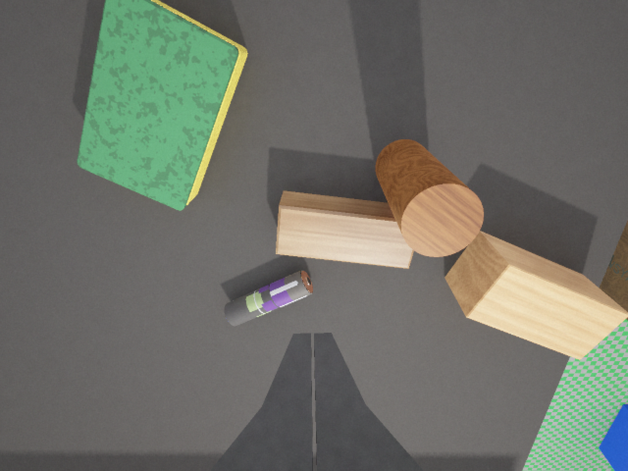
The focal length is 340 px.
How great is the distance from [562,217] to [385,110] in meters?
0.138

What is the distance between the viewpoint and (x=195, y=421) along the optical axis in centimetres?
33.2

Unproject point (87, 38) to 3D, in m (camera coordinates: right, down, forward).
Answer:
(-0.121, -0.106, 0.184)

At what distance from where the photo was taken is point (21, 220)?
23.6 centimetres

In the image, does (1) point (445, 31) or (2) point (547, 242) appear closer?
(1) point (445, 31)

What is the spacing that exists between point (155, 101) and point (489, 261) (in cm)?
20.7

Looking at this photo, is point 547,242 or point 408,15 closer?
point 408,15

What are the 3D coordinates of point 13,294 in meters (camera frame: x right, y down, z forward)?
(-0.233, 0.046, 0.266)

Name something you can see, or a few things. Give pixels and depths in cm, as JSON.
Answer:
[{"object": "battery", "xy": [269, 297], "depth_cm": 24.0}, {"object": "block", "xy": [340, 231], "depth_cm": 20.3}, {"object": "sponge", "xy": [157, 99], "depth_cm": 17.2}, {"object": "cylinder", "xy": [428, 200], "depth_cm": 13.6}]

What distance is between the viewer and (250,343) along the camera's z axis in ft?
0.930

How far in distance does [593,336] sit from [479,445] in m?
0.191

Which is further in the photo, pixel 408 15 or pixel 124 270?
pixel 124 270

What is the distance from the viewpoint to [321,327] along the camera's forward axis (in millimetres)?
273

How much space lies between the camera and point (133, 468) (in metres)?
0.373

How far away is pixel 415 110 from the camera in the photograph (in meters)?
0.196

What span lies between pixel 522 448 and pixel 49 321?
1.463 ft

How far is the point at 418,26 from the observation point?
0.583 ft

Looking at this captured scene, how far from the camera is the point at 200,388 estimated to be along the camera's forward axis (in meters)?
0.310
